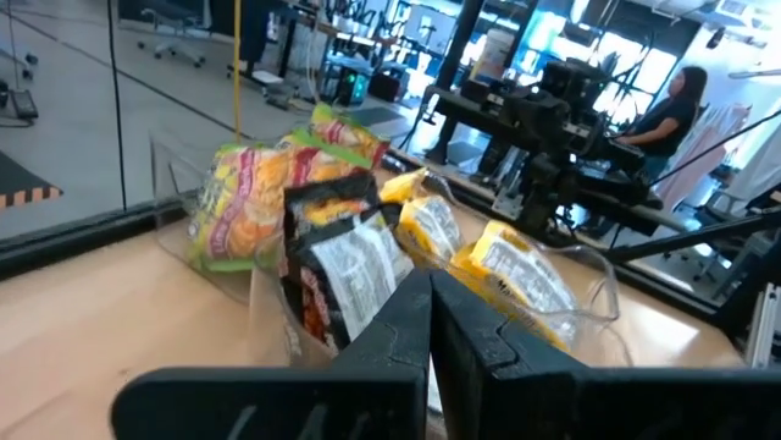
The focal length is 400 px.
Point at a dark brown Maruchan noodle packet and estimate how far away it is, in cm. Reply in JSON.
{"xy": [348, 262], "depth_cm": 27.1}
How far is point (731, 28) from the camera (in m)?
3.652
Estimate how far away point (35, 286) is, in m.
0.285
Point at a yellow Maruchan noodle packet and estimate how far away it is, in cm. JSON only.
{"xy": [508, 262], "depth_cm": 39.9}
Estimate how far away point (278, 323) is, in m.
0.289
